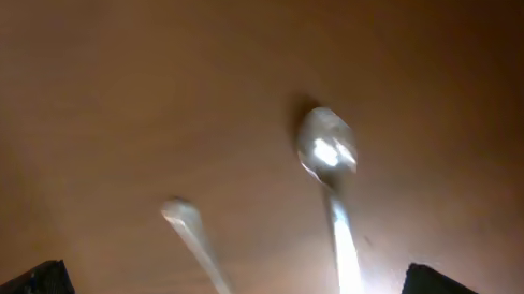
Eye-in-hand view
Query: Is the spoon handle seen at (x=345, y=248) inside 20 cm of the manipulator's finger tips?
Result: No
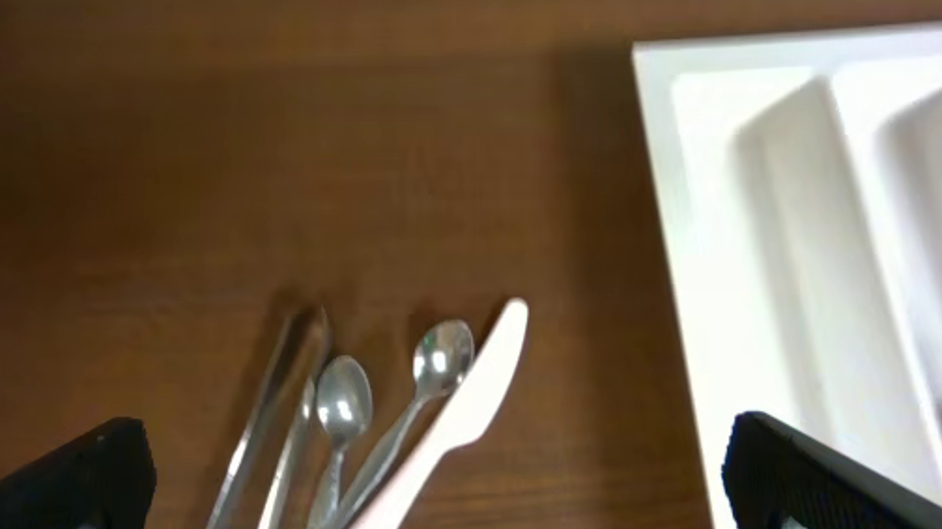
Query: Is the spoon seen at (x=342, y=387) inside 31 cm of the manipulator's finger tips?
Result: Yes
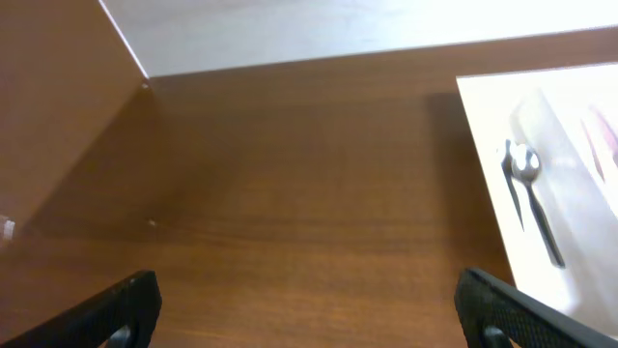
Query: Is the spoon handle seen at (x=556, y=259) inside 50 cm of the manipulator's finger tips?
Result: Yes
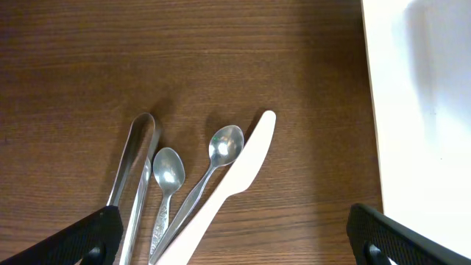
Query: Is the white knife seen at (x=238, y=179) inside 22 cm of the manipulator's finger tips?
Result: Yes
